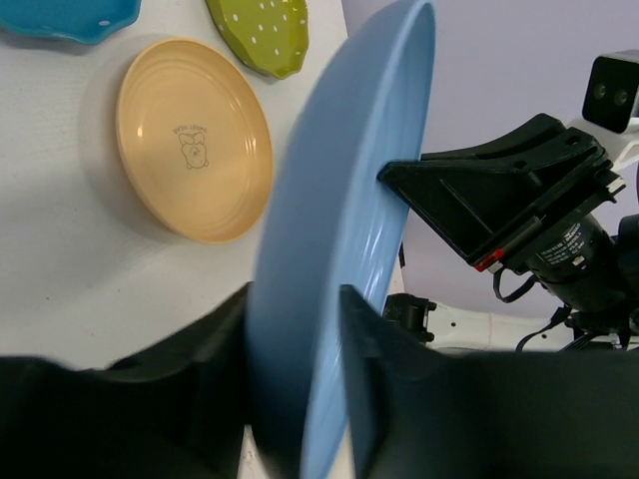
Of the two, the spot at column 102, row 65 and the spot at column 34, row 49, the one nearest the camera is the spot at column 34, row 49.
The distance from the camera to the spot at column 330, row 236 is 9.1 centimeters.
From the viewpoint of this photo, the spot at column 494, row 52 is 67.5 centimeters away.
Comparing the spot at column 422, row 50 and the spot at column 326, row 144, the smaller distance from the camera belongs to the spot at column 326, row 144.
